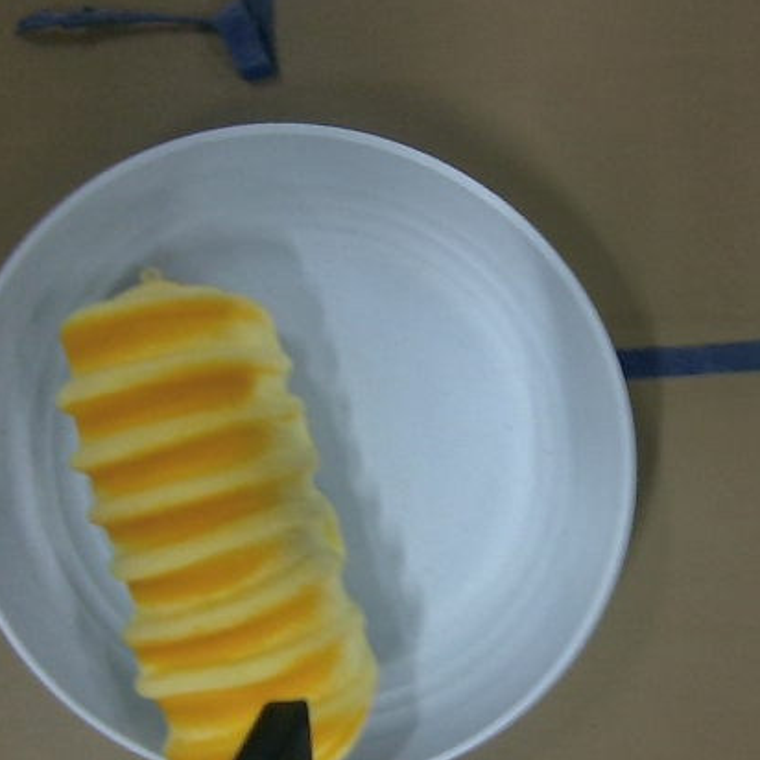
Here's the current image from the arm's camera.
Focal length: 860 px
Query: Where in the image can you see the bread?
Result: [211, 528]
